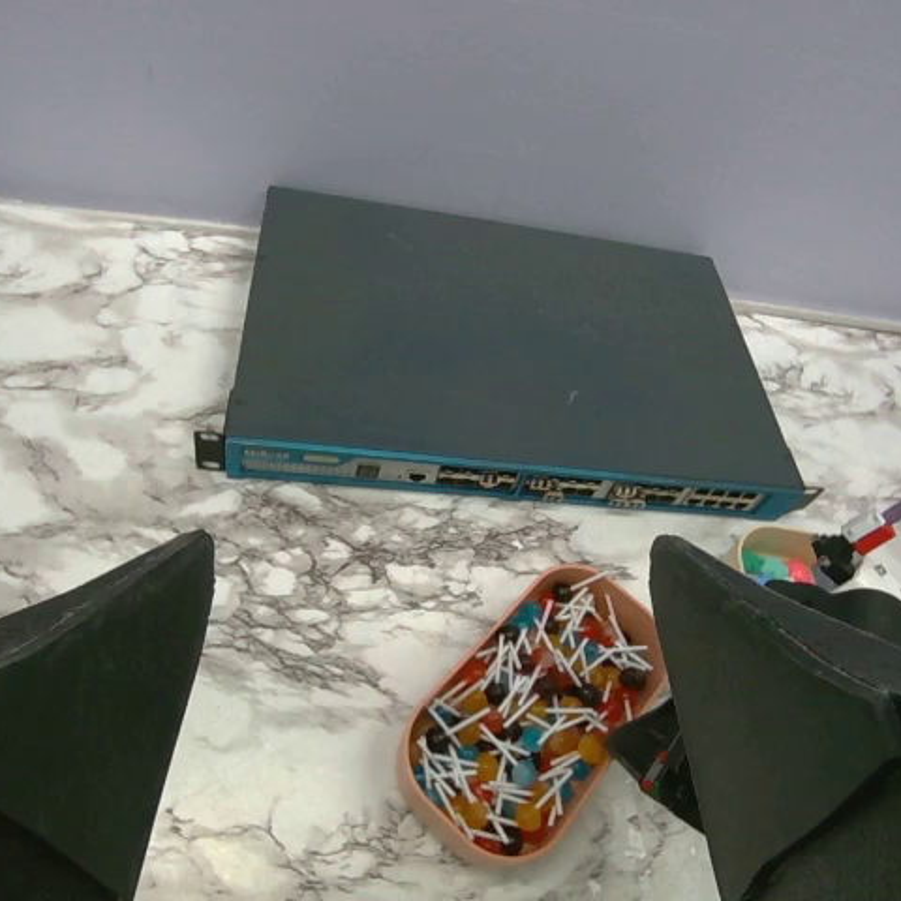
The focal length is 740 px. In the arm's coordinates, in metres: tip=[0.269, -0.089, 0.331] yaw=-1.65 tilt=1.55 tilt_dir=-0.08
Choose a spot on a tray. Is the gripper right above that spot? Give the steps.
Tray: at (413, 742)
Where the gripper would land: (310, 859)
Offset right in the picture: about 0.049 m
Offset up in the picture: about 0.060 m
Picture right, in the arm's axes = (cos(yaw), sin(yaw)) = (cos(-1.65), sin(-1.65)) = (-0.079, -0.997)
Picture up, in the arm's axes = (-sin(yaw), cos(yaw)) = (0.997, -0.079)
Move = offset right * picture right + offset up * picture up = 0.049 * (-0.079, -0.997) + 0.060 * (0.997, -0.079) = (0.056, -0.054) m
Goal = tip + move = (0.269, -0.089) + (0.056, -0.054) = (0.325, -0.143) m
Length of the move = sqrt(0.056^2 + (-0.054)^2) = 0.078 m
Lined up (within 0.02 m)? 0.078 >= 0.02, so no
